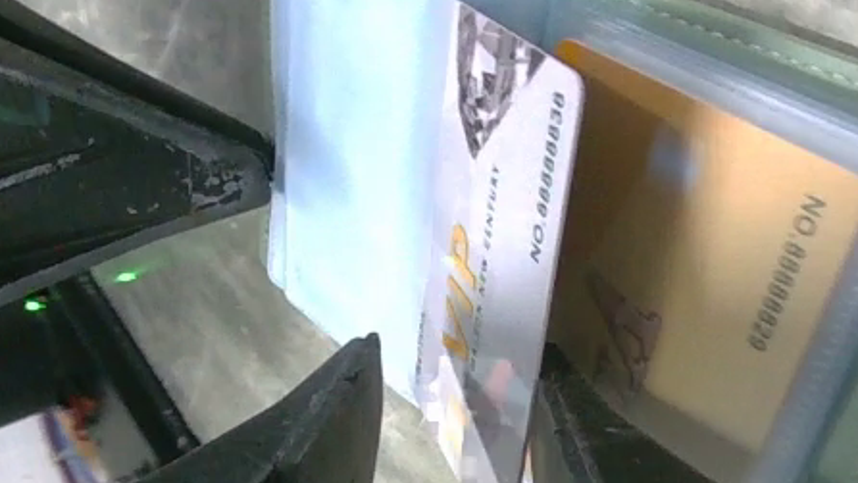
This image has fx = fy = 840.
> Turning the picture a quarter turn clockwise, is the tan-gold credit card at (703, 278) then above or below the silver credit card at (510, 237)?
below
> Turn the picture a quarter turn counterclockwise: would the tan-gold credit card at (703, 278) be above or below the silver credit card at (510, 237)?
above
